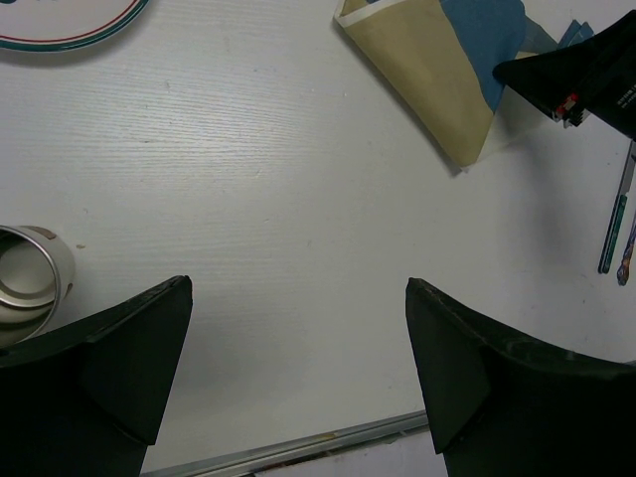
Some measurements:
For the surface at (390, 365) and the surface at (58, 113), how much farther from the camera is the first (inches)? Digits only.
5.2
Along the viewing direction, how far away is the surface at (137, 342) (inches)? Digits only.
4.1
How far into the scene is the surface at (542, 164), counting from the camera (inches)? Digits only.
19.5
